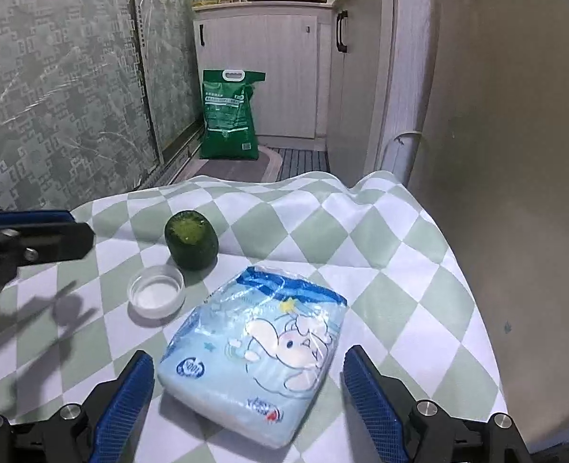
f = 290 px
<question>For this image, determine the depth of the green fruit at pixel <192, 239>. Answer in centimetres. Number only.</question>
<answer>14.8</answer>
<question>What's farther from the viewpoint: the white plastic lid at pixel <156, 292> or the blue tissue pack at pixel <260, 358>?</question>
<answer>white plastic lid</answer>
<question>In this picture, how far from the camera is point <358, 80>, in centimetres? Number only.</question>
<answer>55.7</answer>
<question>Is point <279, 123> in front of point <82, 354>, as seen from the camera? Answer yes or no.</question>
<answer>no</answer>
